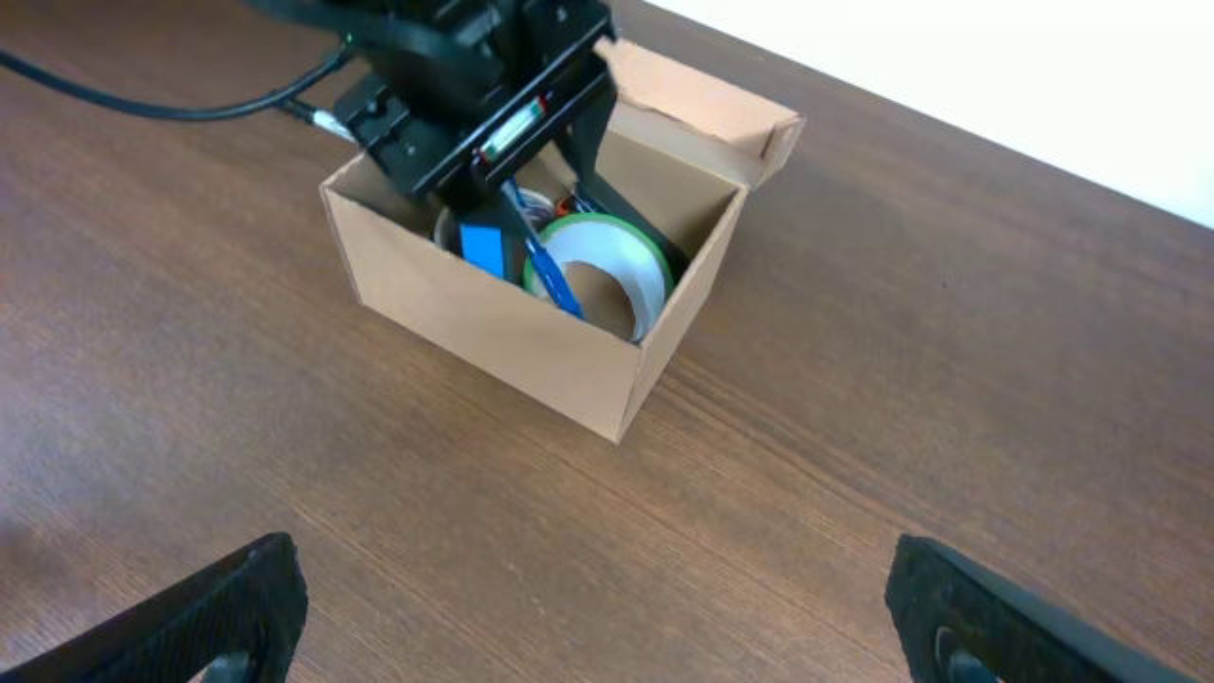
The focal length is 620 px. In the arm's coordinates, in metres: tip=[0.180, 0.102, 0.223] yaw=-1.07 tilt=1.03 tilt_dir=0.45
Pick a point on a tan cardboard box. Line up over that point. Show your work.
Tan cardboard box: pixel (702, 139)
Where the gripper would land: below the picture
Error right in the picture ≈ 0.091 m
Error up in the picture ≈ 0.362 m
Picture right, in the arm's axes = (cos(yaw), sin(yaw)) = (cos(-1.07), sin(-1.07)) = (0.480, -0.877)
Picture up, in the arm's axes = (-sin(yaw), cos(yaw)) = (0.877, 0.480)
Move = error right × picture right + error up × picture up = 0.091 × (0.480, -0.877) + 0.362 × (0.877, 0.480) = (0.361, 0.094) m
New position = tip + move = (0.180, 0.102) + (0.361, 0.094) = (0.541, 0.196) m
Distance to move = √(0.361² + 0.094²) = 0.373 m
Lined up to begin with (within 0.02 m)? 0.373 ≥ 0.02, so no
